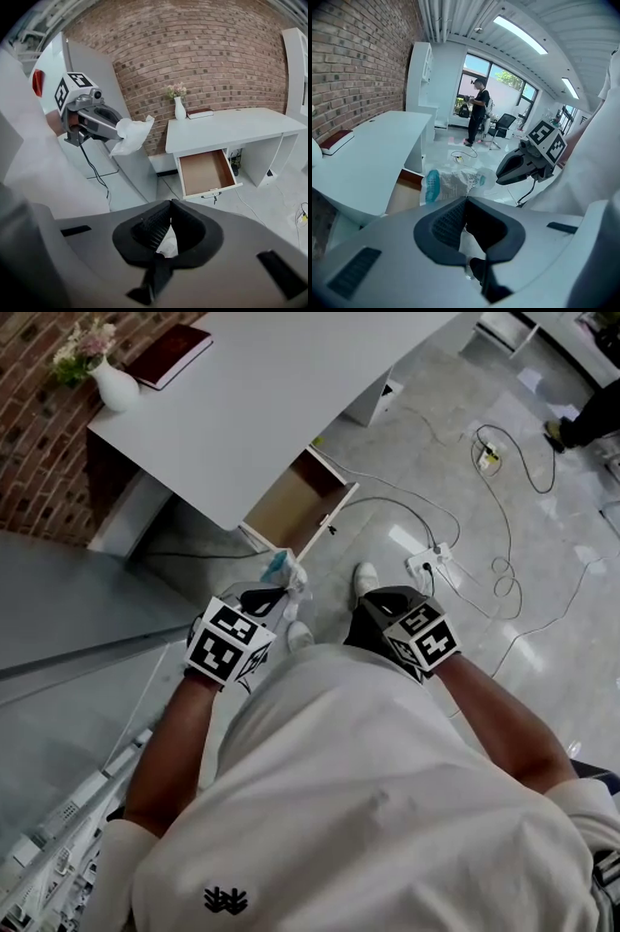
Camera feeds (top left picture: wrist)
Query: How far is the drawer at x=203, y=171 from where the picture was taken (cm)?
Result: About 56.4 cm from the camera.
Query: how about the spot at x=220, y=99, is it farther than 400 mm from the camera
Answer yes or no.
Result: yes
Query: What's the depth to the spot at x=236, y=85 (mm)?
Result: The camera is 574 mm from the spot at x=236, y=85.
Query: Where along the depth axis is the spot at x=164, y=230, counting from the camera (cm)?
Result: About 8.0 cm from the camera.
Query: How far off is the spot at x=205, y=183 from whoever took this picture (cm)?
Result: Close to 52.6 cm.
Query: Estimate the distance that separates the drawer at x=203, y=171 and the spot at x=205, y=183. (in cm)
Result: About 8.1 cm apart.
